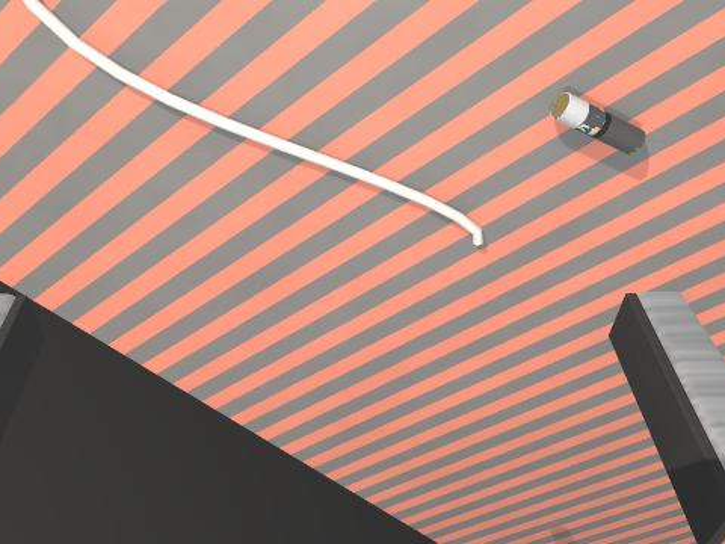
[request] What's the distance to the battery at (597, 123) from the camera position? (in mm)
[reply] 336 millimetres
[request] Please tell me the depth of the surface at (518, 437) as seen from the camera. (in mm)
[reply] 564 millimetres
[request] The surface at (550, 540) or the surface at (573, 219): which one is farther away from the camera?
[reply] the surface at (550, 540)
[request] how far is it the surface at (162, 508) to the battery at (597, 123)
(in mm)
[reply] 576 millimetres
[request] which one closer to camera, the surface at (62, 476) or the surface at (169, 86)?
[reply] the surface at (169, 86)
[request] What's the depth of the surface at (162, 508) in this frame? (in mm)
[reply] 685 millimetres
[request] In three-dimensional space, how far apart are the surface at (518, 437) and the surface at (351, 302)? (in mm)
[reply] 221 millimetres
[request] dist the surface at (573, 219) to the surface at (550, 540)? (in mm)
[reply] 448 millimetres
